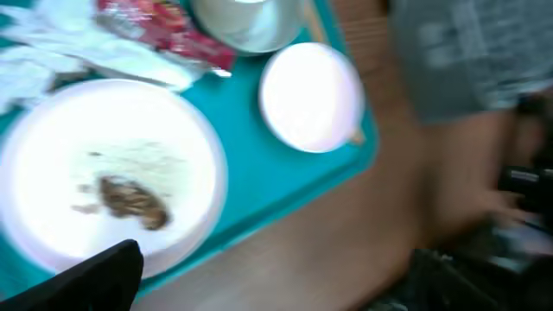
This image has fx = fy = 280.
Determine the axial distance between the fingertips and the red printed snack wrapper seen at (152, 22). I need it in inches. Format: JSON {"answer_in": 9}
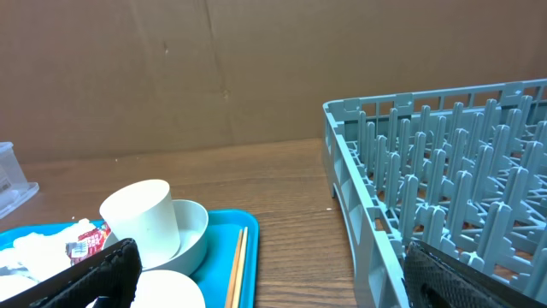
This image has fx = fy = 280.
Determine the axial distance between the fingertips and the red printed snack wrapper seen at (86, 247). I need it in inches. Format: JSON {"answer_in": 8}
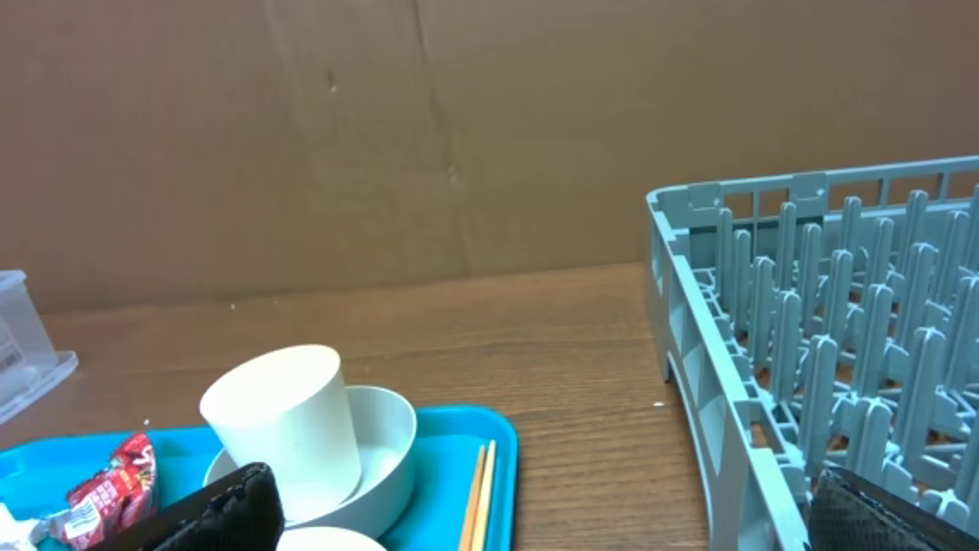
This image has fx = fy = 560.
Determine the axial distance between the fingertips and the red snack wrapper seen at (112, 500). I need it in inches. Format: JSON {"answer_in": 7}
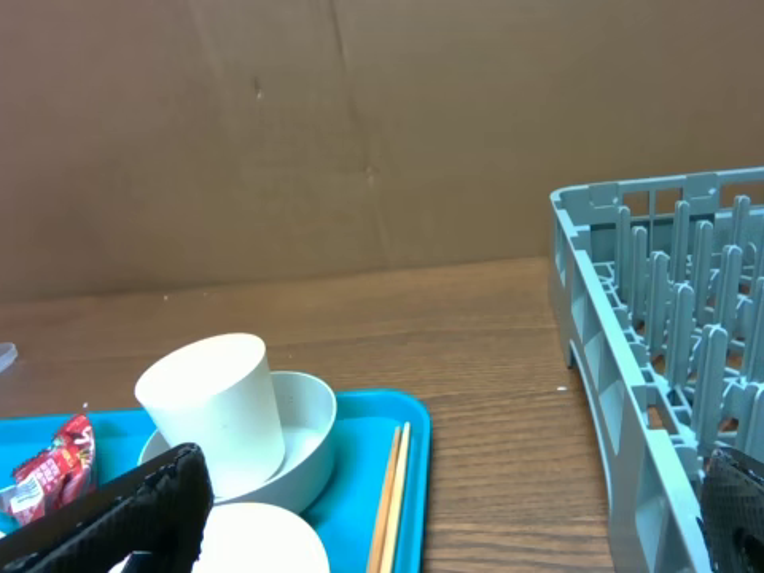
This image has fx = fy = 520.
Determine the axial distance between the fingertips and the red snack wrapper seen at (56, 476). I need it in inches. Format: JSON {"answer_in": 7}
